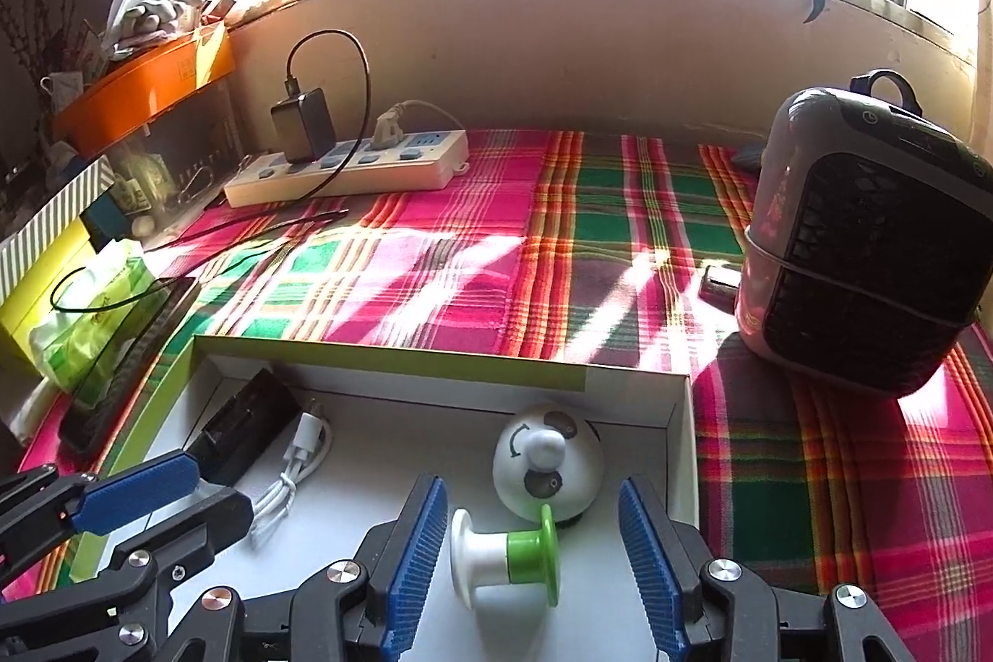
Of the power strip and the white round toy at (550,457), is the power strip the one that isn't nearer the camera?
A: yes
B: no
A
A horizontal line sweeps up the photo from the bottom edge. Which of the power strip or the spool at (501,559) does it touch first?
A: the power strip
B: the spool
B
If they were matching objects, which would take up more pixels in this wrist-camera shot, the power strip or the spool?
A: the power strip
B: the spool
B
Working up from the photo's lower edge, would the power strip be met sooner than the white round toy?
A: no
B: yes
A
